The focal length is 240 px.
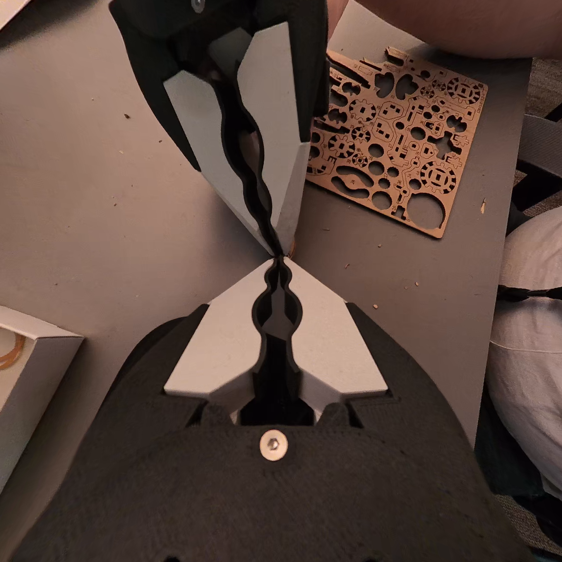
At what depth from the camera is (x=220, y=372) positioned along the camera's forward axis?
0.07 meters

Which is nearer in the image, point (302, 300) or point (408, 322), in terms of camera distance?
point (302, 300)

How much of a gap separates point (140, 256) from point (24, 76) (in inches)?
7.28

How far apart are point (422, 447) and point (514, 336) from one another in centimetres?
27.9

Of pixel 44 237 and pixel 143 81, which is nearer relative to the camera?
pixel 143 81

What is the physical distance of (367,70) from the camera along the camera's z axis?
21.1cm

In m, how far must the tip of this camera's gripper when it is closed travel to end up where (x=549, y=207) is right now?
1.42

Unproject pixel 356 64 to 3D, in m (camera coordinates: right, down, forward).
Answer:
(0.068, -0.194, 0.212)

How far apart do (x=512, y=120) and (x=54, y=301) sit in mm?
398

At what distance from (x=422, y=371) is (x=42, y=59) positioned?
341mm

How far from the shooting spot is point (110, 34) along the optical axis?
20.6 cm

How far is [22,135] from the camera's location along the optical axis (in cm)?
17.9

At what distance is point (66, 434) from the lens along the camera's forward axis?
0.455 ft

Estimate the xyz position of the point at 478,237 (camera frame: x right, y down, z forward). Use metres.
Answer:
(0.156, -0.034, 0.187)

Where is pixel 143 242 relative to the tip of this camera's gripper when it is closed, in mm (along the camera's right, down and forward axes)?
(-97, -13, 15)

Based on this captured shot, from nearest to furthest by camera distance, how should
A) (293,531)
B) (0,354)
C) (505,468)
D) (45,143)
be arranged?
(293,531) < (0,354) < (45,143) < (505,468)

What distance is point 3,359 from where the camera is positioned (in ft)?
0.47

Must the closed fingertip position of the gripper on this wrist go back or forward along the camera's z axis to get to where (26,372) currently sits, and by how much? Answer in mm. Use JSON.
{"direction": "back", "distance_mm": 35}

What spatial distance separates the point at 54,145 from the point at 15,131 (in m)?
0.03

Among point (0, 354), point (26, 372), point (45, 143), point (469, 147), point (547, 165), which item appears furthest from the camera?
point (547, 165)

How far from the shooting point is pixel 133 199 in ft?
0.57

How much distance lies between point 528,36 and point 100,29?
0.37m

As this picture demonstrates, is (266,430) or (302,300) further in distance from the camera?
(302,300)

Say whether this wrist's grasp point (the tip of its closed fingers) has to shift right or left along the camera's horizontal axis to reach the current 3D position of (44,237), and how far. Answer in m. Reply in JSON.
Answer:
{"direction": "left", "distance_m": 0.163}

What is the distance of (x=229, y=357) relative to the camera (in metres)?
0.07

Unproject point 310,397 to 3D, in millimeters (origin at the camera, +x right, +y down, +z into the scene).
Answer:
(9, 35, 71)

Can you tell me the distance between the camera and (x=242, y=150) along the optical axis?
14.4 cm
